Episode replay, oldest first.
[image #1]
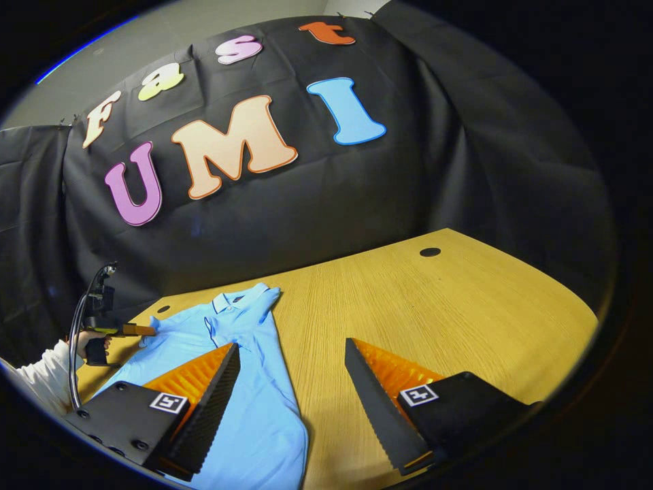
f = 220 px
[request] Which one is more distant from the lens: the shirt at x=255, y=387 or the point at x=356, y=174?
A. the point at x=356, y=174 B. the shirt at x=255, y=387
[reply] A
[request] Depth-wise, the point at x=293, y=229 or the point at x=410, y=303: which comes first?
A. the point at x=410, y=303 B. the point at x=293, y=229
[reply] A
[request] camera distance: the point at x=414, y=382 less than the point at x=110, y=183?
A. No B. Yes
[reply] B
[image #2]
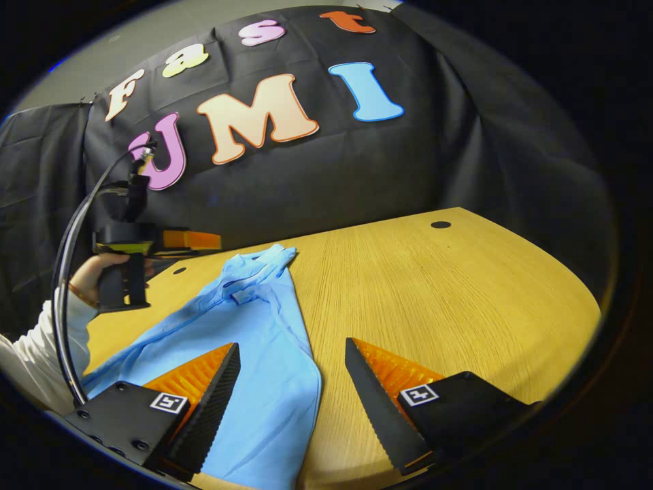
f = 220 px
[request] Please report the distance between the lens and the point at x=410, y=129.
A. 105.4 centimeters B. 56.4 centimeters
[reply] B
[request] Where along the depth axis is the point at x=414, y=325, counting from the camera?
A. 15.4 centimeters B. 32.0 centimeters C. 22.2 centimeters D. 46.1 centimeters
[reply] C
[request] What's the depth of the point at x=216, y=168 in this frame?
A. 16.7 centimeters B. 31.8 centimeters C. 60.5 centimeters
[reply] C
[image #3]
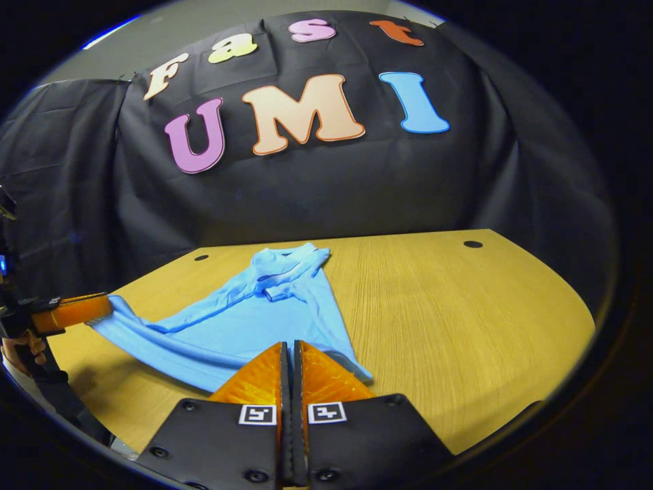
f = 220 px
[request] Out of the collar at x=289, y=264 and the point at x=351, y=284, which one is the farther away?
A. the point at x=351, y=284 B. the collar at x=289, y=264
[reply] B
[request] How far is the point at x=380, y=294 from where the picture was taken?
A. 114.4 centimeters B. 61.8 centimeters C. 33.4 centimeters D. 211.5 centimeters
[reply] C
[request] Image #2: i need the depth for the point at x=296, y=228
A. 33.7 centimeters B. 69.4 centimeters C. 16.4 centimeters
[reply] B
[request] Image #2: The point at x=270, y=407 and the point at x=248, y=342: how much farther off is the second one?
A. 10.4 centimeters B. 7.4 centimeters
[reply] A
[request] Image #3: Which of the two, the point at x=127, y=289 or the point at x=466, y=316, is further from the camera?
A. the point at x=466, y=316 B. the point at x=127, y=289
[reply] B
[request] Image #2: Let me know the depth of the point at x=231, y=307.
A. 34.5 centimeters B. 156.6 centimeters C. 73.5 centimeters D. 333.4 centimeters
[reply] A
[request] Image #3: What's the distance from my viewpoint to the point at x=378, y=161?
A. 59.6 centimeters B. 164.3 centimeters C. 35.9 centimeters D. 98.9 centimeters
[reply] A
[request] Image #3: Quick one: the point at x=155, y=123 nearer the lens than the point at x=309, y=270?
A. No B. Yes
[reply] A
